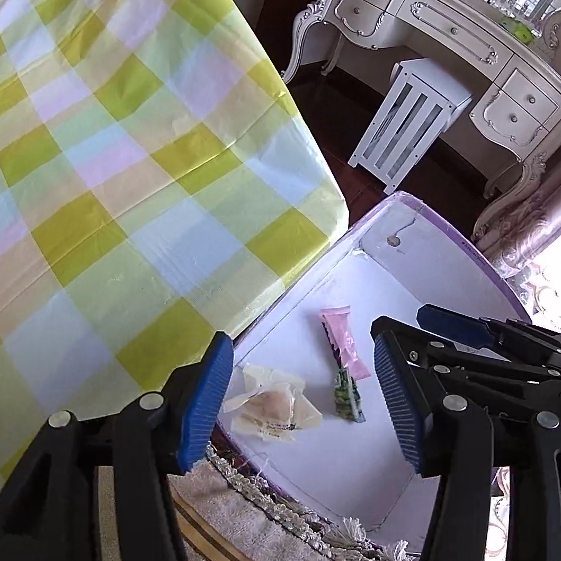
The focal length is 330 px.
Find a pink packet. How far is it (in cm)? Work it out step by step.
Pixel: (334, 318)
Opposite edges: (333, 308), (356, 380)
Apparent span = sqrt((356 - 333)^2 + (380 - 308)^2) = 76 px
Actual span ≈ 8.4 cm
Distance = focal length * actual span / apparent span = 330 * 8.4 / 76 = 36.5 cm
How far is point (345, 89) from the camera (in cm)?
166.5
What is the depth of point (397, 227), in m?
0.389
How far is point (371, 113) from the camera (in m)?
1.623
